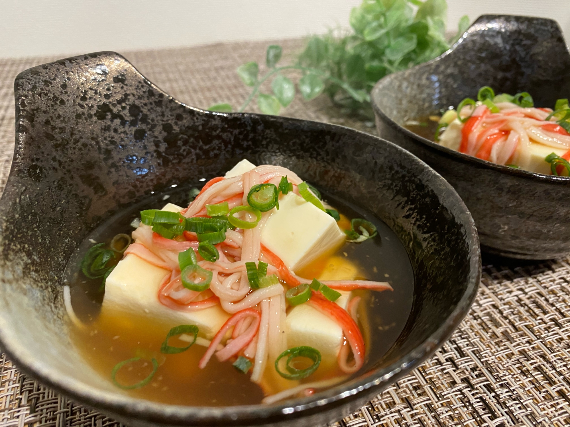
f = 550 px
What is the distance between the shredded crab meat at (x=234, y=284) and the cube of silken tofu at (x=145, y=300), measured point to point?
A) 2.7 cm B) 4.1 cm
A
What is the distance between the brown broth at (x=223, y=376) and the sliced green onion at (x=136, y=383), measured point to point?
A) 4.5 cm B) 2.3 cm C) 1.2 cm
B
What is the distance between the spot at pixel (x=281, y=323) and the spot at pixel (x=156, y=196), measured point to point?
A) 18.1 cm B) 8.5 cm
B
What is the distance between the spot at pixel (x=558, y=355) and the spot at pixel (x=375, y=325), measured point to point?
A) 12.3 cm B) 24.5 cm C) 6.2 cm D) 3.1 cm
C
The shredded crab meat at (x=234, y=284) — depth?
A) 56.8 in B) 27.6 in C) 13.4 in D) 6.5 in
D
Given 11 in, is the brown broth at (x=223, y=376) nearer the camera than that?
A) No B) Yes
B
